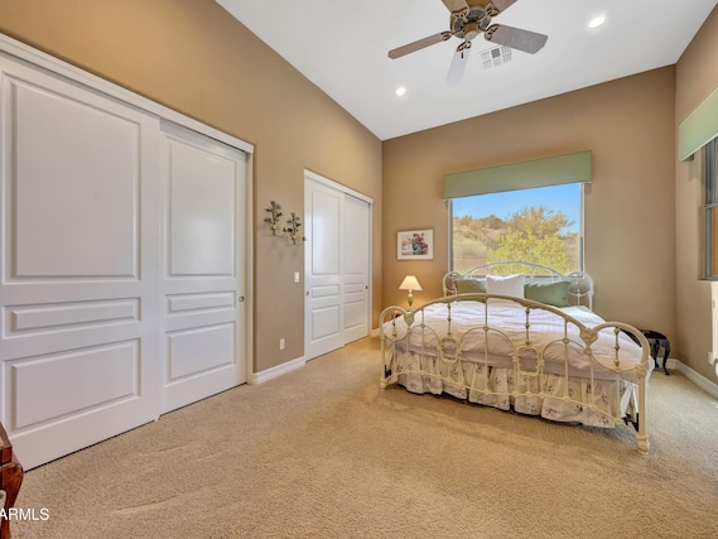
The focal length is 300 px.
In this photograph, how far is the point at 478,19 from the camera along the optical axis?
222 centimetres

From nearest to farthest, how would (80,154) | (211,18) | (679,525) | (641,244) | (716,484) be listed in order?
(679,525) < (716,484) < (80,154) < (211,18) < (641,244)

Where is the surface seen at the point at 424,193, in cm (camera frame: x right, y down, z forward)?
(113, -129, 511)

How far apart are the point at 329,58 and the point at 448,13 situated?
1317mm

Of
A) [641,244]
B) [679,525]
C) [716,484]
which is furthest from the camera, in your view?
[641,244]

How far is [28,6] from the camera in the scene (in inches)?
68.4

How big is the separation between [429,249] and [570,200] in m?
2.06

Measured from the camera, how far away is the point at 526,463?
178cm

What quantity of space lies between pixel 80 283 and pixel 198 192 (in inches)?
44.3

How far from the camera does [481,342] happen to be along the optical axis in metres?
2.48

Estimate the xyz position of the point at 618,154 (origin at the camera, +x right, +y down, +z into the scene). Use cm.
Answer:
(330, -145, 376)

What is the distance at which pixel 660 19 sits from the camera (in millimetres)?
2836

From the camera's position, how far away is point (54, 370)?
6.15ft

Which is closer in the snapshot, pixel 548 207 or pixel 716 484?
pixel 716 484

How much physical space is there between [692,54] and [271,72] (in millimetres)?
4438

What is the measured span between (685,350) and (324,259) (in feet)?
14.1

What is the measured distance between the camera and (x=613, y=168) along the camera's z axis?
3.79 meters

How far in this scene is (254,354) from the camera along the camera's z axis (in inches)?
122

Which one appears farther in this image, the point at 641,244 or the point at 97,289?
the point at 641,244

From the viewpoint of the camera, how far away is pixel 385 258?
5.49 metres

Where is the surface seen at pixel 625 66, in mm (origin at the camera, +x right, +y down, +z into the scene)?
(3134, -2386, 3494)

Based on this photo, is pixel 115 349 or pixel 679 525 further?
pixel 115 349

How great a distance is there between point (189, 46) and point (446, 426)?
3.66m
